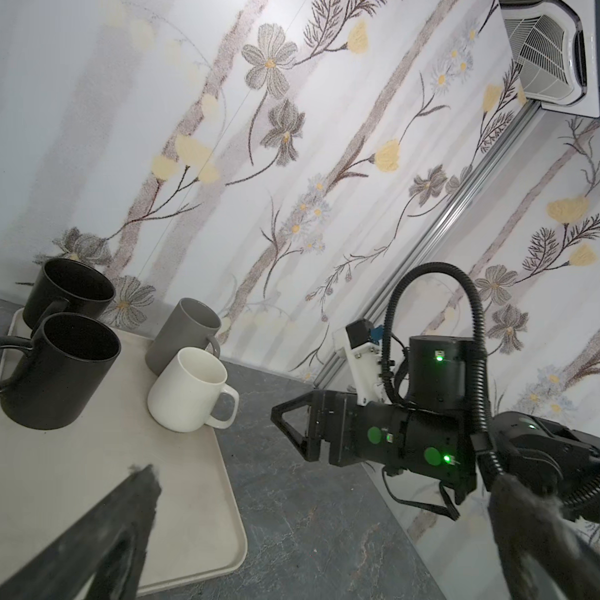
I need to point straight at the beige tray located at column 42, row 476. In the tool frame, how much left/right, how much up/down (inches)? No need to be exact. Left 11 inches and down 8 inches.
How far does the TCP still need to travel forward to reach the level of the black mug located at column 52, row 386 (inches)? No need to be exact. 9 inches.
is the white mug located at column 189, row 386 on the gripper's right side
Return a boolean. False
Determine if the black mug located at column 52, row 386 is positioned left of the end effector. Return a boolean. True
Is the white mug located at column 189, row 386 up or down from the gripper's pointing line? Down.
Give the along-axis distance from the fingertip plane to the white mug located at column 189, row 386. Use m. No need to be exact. 0.31 meters.
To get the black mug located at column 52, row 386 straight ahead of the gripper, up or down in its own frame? Down.
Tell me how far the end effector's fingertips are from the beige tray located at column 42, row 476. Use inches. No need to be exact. 15 inches.
